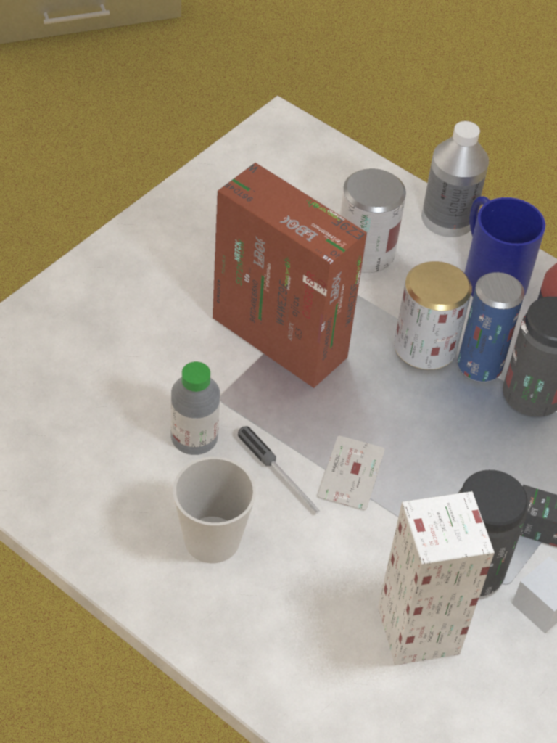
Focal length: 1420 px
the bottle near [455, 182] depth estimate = 1.70 m
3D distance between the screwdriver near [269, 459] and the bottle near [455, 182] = 0.43 m
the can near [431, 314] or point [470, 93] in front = The can near [431, 314]
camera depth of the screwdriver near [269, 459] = 1.52 m
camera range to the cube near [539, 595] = 1.40 m
